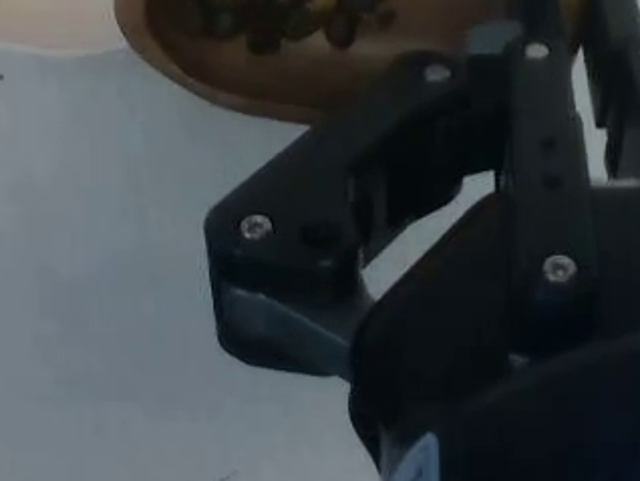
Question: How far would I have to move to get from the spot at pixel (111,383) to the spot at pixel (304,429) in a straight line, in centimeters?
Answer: 8.7

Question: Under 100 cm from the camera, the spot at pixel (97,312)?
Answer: Yes

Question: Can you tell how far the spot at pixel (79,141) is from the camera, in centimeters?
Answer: 47.2

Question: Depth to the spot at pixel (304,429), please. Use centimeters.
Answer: 55.5

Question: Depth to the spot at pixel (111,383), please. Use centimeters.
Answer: 54.7

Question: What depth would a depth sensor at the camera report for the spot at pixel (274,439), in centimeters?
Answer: 56.0

